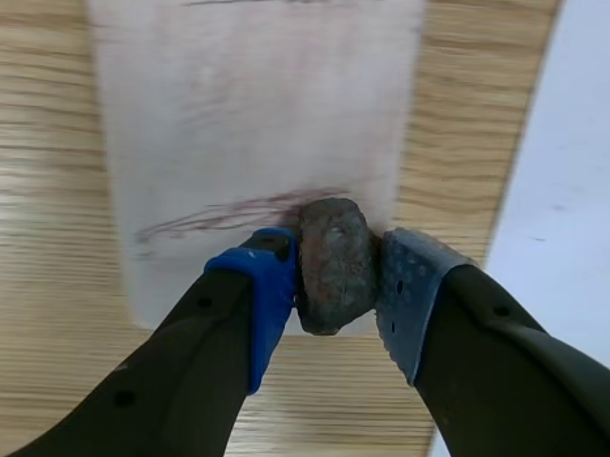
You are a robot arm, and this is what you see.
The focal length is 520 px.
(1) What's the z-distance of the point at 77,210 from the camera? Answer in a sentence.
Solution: Along the camera's viewing axis, the point at 77,210 is 12.3 cm out.
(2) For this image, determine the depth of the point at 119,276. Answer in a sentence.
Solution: Seen from the camera, the point at 119,276 lies at a depth of 13.2 cm.
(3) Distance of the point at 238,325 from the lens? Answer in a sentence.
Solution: Measured from the camera, the point at 238,325 is 10.3 cm away.
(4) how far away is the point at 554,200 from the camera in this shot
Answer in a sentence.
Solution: The camera sees the point at 554,200 at a depth of 12.9 cm.
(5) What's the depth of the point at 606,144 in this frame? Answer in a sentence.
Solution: In this image, the depth of the point at 606,144 is roughly 12.3 cm.
